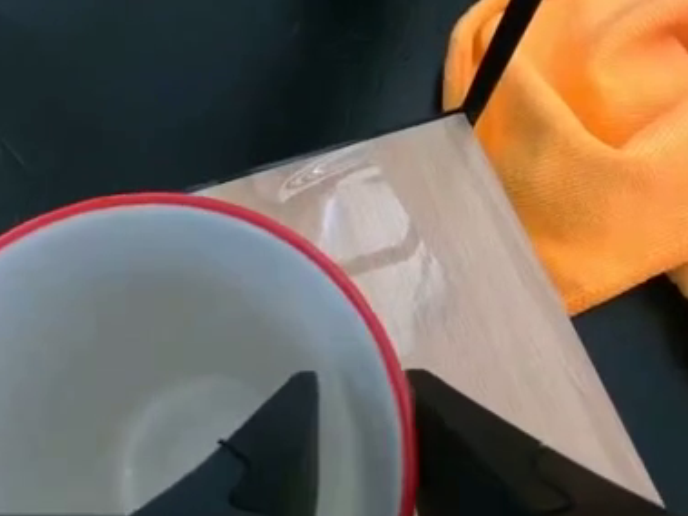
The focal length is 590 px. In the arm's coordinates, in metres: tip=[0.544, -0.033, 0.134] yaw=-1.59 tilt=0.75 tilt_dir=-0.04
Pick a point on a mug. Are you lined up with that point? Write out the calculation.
Mug: at (82, 364)
Spot straight below the gripper: (358, 393)
Gap right in the picture: about -0.054 m
Gap up in the picture: about 0.007 m
Picture right, in the arm's axes = (cos(yaw), sin(yaw)) = (cos(-1.59), sin(-1.59)) = (-0.019, -1.000)
Picture up, in the arm's axes = (-sin(yaw), cos(yaw)) = (1.000, -0.019)
Move = gap right * picture right + gap up * picture up = -0.054 * (-0.019, -1.000) + 0.007 * (1.000, -0.019) = (0.008, 0.054) m
Target = tip + move = (0.544, -0.033) + (0.008, 0.054) = (0.552, 0.021) m
Length of the move = sqrt(0.008^2 + 0.054^2) = 0.055 m
Lined up (within 0.02 m)? 0.055 >= 0.02, so no
